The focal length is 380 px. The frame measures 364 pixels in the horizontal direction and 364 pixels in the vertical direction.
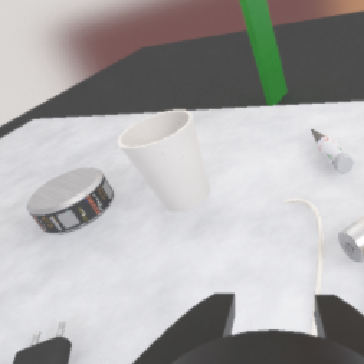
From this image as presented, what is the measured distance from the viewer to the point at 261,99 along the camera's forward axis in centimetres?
283.5

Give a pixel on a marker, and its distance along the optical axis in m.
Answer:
(333, 152), 0.351 m

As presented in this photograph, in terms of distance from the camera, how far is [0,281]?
416mm

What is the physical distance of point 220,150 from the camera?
482mm

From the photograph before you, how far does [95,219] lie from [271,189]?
0.197 m

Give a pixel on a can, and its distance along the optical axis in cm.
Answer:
[71, 200], 43.1 cm

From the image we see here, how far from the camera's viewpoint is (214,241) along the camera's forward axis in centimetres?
33.9

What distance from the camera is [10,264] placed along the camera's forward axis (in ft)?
1.434

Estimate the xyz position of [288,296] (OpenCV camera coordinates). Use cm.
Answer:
(7.4, 8.0, 25.5)

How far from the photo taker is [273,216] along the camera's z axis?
33.4 cm

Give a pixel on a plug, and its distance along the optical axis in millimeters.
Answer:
[39,363], 277 millimeters

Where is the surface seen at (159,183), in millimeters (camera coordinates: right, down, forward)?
(-19, 2, 378)

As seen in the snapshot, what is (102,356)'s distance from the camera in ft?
0.925

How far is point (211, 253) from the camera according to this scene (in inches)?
12.85
